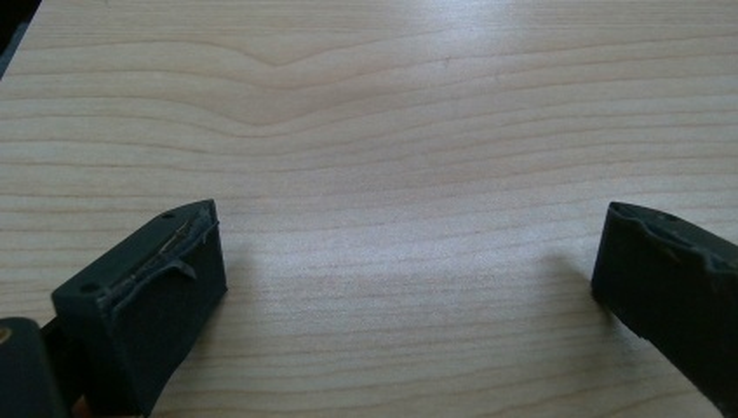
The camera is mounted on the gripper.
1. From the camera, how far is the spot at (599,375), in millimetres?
Approx. 113mm
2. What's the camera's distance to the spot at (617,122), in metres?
Approx. 0.151m
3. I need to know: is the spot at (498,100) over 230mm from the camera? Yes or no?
No
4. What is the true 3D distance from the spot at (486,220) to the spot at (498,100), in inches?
Approx. 2.2in
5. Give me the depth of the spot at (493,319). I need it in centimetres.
Approx. 11.9cm
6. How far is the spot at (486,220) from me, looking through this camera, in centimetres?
Approx. 13.3cm
